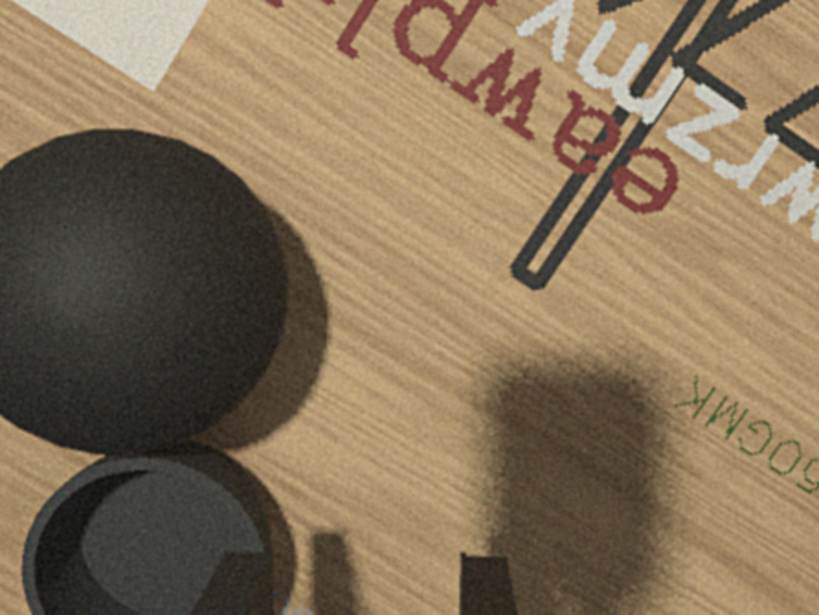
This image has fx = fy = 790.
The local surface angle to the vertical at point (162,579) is 90°.
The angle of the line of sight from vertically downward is 9°.
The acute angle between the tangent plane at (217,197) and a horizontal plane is 65°.
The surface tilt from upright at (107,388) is 67°.
